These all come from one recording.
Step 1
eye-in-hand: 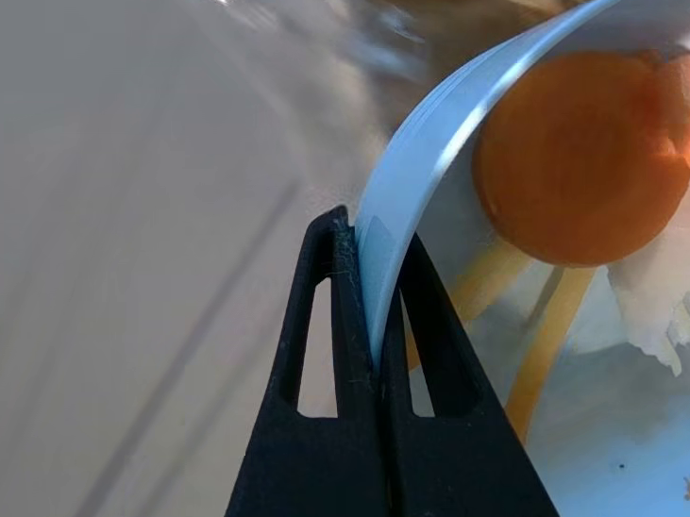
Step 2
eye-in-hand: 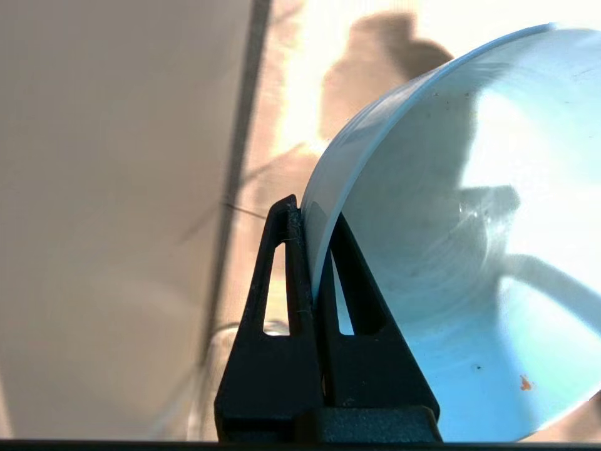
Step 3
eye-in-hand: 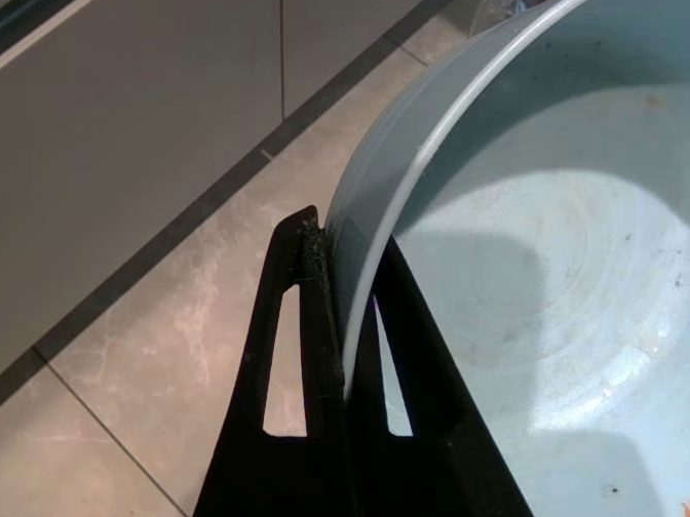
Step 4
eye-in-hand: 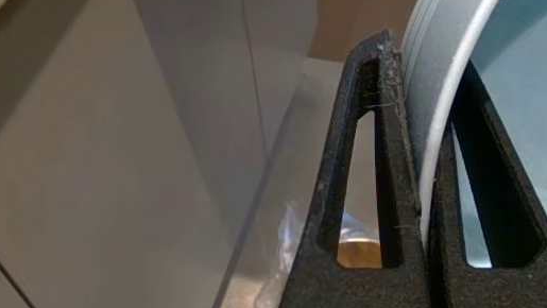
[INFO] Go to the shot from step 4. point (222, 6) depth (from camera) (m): 0.839
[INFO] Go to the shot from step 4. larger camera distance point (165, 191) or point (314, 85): point (314, 85)
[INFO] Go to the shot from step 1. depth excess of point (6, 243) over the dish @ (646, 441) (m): 0.044
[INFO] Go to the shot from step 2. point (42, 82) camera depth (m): 0.221
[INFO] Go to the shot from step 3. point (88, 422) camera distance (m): 0.697
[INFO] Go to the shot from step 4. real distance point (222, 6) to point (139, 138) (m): 0.228
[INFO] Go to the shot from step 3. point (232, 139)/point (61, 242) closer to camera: point (61, 242)
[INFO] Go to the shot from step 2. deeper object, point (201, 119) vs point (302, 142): point (302, 142)
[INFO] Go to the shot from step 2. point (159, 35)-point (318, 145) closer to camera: point (159, 35)
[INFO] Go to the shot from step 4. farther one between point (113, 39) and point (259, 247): point (259, 247)
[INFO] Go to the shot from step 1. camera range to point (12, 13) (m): 0.258
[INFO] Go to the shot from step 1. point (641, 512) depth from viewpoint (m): 0.180
